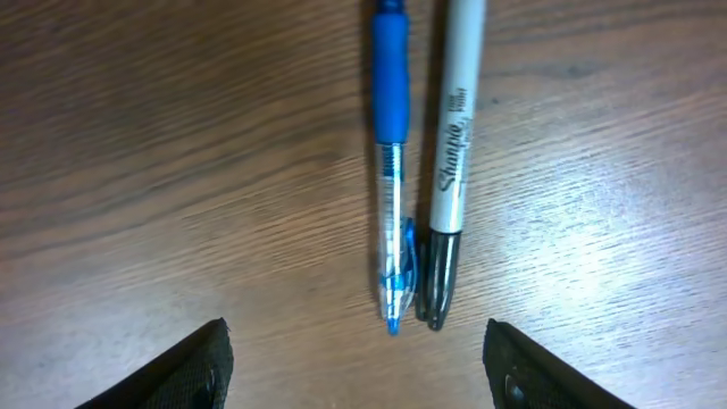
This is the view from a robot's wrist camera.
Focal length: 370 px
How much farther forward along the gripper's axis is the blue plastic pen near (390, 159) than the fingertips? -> Approx. 5.8 cm.
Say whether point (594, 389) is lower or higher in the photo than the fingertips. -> Lower.
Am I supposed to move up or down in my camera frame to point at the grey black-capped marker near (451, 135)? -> Up.
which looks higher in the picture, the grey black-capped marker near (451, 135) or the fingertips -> The grey black-capped marker near (451, 135).
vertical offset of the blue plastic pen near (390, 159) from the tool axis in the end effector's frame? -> Up 2.9 cm.
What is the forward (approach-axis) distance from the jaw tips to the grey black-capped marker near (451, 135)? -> Approx. 5.6 cm.
